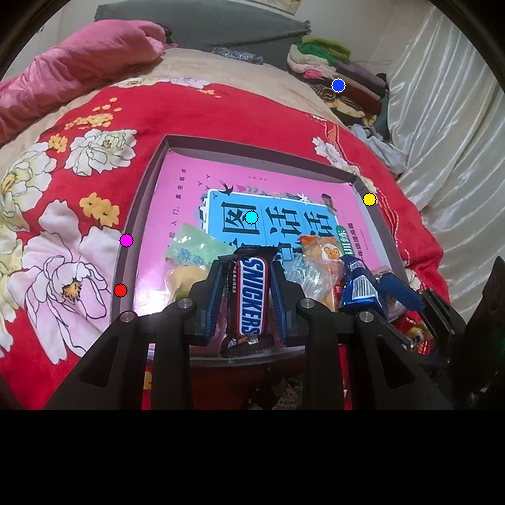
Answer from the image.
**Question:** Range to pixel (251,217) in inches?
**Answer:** 8.0 inches.

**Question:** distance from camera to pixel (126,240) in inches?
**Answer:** 4.9 inches.

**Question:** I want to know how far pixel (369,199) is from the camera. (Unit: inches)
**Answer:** 10.3 inches.

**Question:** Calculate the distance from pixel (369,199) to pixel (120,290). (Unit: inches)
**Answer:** 12.9 inches.

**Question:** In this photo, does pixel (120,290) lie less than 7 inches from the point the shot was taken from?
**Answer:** Yes.

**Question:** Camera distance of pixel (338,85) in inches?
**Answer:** 48.1 inches.

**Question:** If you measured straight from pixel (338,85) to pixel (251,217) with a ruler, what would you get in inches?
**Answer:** 65.5 inches.

